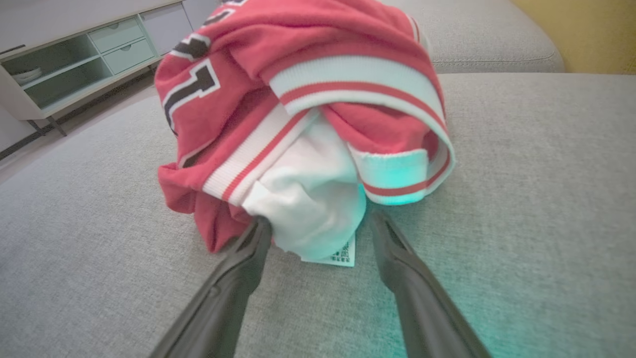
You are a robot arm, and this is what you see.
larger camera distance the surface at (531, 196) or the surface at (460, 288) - The surface at (531, 196)
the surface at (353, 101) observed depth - 92 mm
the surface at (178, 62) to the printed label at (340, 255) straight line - 111 mm
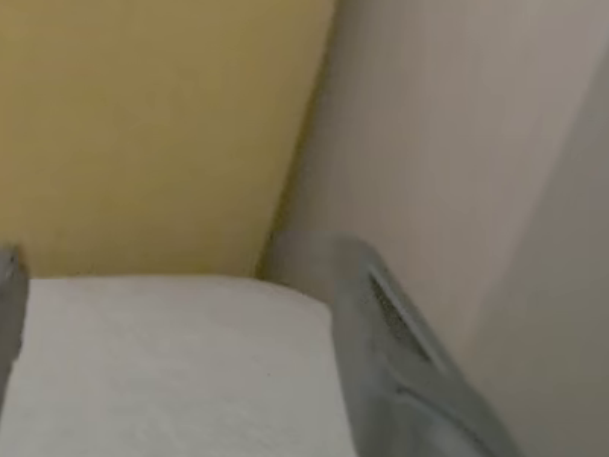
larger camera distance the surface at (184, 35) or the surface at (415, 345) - The surface at (184, 35)
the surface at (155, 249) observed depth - 509 mm
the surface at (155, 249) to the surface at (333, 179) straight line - 132 mm
